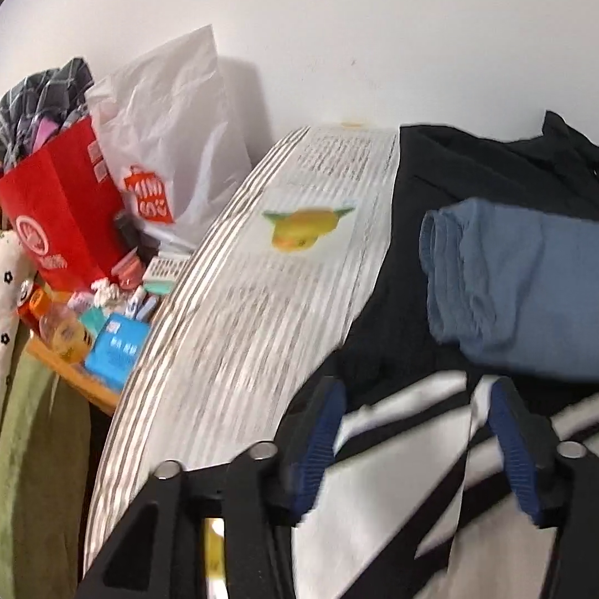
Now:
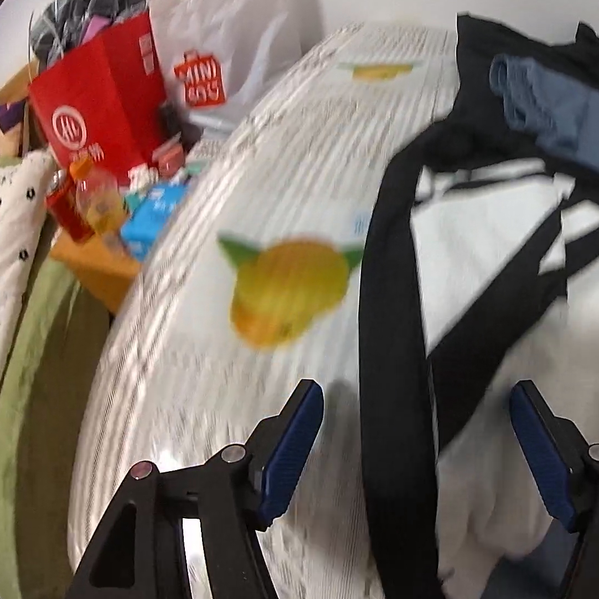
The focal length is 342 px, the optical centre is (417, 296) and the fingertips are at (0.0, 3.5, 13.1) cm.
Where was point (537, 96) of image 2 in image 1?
[468, 276]
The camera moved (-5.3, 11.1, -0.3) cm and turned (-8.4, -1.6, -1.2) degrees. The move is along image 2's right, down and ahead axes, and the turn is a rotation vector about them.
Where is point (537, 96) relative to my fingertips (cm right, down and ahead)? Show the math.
In image 1: (468, 276)
Lens distortion: too large to triangulate
Depth ≈ 22.1 cm
Right of the camera ≈ 9.4 cm
Down from the camera ≈ -15.5 cm
Offset = (right, down, depth) - fingertips = (9.4, -15.5, 22.1) - (0.0, 3.5, 13.1) = (9.4, -19.0, 9.0) cm
Is that point where the fingertips would close? no
